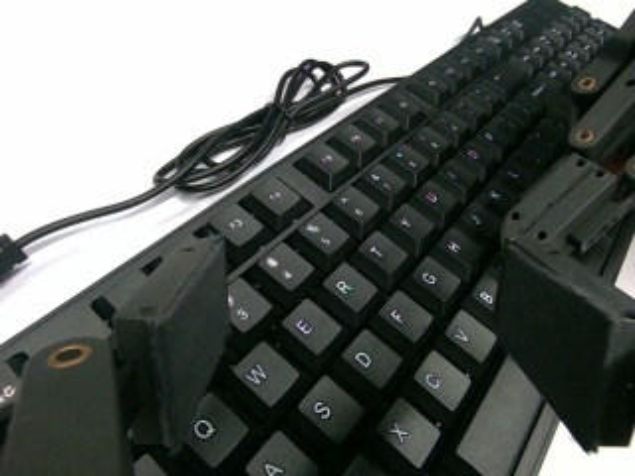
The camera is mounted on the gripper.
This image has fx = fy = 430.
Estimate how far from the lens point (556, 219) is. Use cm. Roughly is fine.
It's 14 cm away.

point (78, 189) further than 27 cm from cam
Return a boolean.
False

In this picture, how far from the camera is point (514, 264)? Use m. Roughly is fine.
Close to 0.09 m.

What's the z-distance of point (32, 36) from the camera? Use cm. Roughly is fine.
The camera is 22 cm from point (32, 36).

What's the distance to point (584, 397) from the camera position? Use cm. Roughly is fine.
It's roughly 7 cm from the lens.

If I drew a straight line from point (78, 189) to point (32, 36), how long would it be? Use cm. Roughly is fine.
It's about 11 cm.

